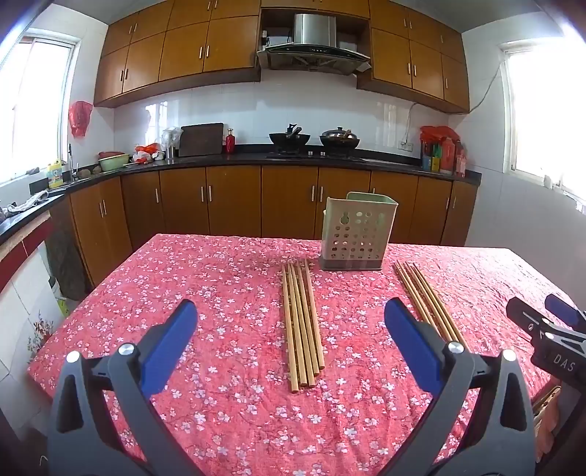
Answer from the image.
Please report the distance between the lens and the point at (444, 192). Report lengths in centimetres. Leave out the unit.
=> 154.1
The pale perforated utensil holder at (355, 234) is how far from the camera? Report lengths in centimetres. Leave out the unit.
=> 41.0
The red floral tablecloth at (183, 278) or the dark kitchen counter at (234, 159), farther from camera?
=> dark kitchen counter
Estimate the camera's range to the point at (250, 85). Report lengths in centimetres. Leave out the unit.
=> 166.9
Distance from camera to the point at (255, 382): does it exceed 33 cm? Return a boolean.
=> false
